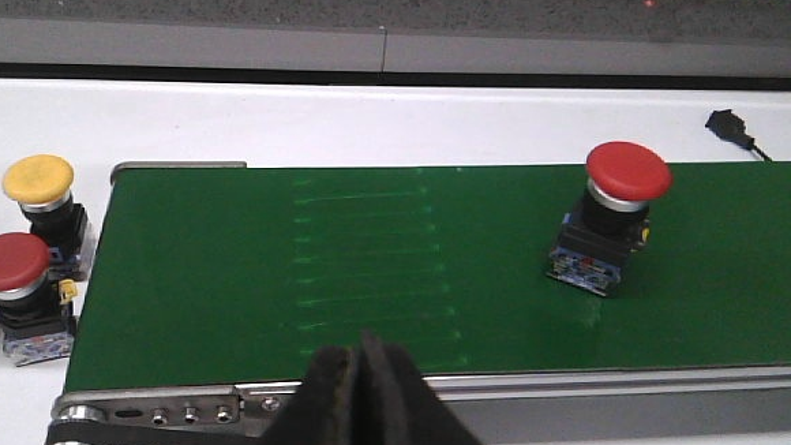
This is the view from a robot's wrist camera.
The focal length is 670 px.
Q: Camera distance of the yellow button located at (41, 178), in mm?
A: 382
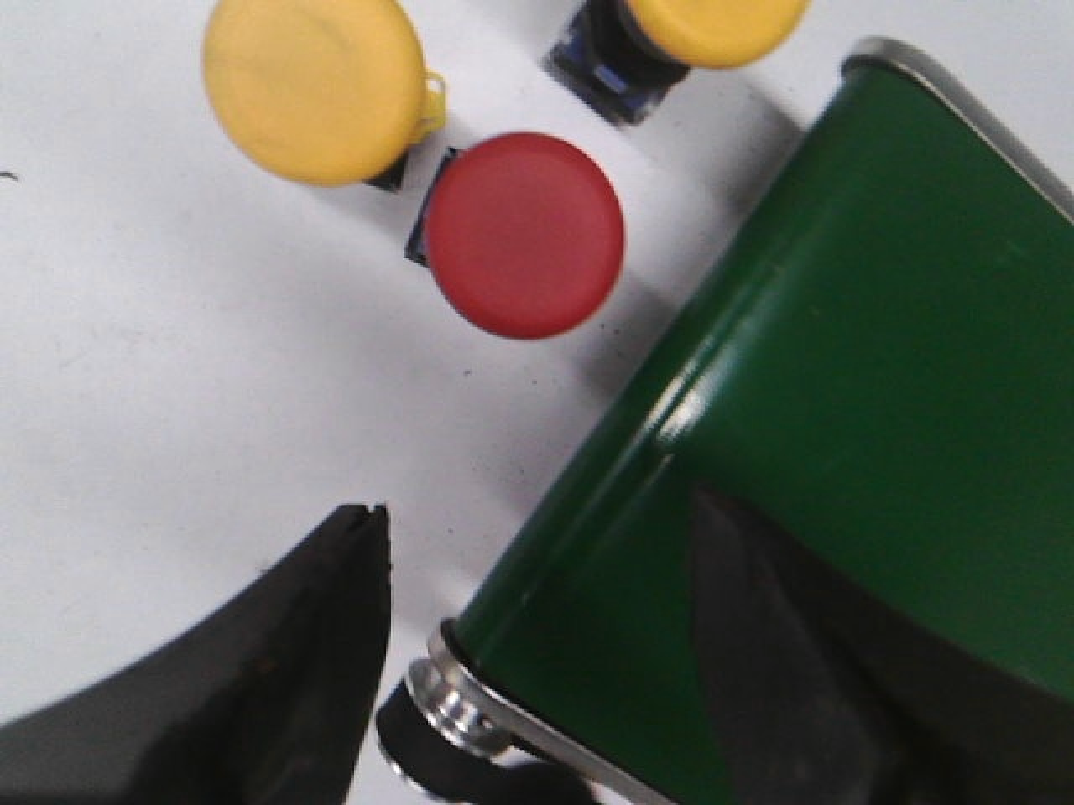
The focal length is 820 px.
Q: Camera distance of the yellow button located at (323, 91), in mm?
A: 144
